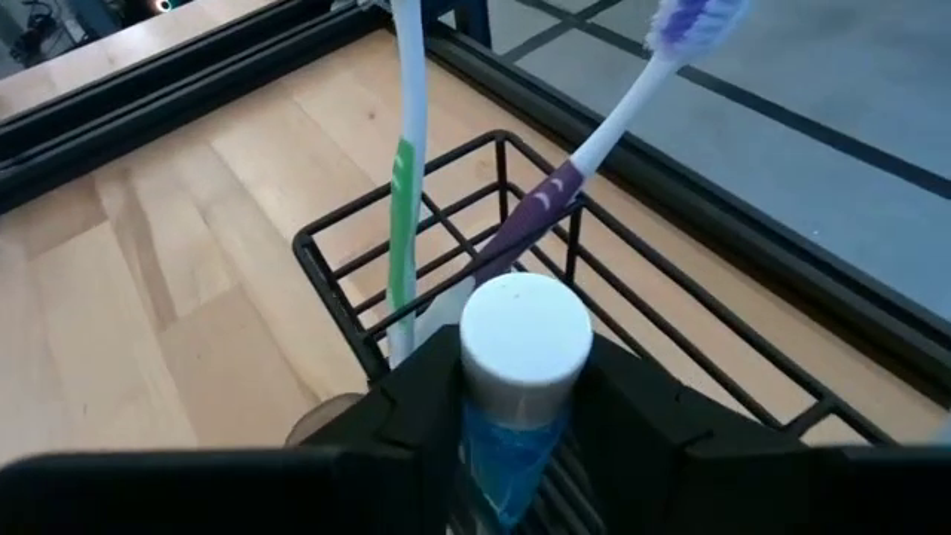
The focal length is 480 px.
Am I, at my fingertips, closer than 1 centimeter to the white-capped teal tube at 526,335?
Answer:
No.
